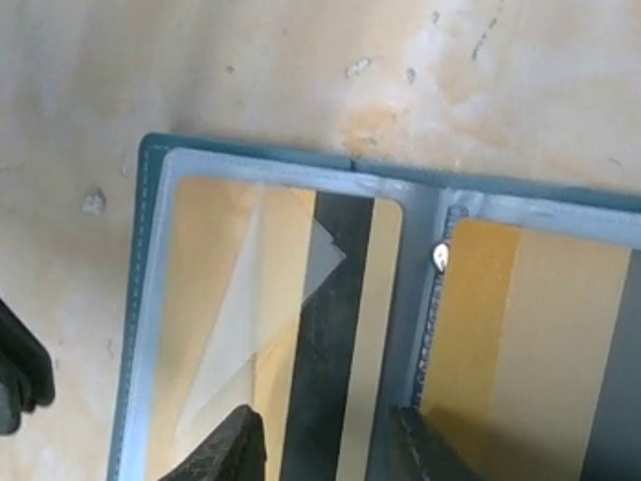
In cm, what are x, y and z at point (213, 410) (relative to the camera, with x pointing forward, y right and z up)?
(17.5, -2.4, -3.8)

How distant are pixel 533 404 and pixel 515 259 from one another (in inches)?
1.00

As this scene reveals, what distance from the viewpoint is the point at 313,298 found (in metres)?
0.160

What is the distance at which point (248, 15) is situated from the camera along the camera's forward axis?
18.6 centimetres

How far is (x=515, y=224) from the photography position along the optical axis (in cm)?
14.0

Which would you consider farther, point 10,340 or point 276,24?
point 276,24

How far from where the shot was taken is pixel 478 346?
0.461 ft

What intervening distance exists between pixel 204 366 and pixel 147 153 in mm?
58

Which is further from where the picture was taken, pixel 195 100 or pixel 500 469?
pixel 195 100

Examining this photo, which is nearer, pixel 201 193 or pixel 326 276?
pixel 326 276

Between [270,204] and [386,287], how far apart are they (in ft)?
0.108

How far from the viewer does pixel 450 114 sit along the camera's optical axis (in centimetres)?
15.5

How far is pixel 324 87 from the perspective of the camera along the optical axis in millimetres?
173

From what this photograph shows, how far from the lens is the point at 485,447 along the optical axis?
0.138 m

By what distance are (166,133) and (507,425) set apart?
11.1 centimetres

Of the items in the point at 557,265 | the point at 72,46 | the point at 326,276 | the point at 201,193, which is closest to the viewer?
the point at 557,265

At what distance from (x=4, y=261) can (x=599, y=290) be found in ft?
0.566

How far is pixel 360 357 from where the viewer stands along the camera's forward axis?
0.153 meters

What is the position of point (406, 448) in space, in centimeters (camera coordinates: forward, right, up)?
(11.6, 1.3, -3.1)

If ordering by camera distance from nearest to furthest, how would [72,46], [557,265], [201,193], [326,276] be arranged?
1. [557,265]
2. [326,276]
3. [201,193]
4. [72,46]

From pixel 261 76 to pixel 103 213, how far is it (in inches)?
2.34

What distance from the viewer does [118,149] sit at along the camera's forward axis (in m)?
0.209

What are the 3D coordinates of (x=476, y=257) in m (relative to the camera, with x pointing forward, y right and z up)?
(0.142, 0.028, -0.003)
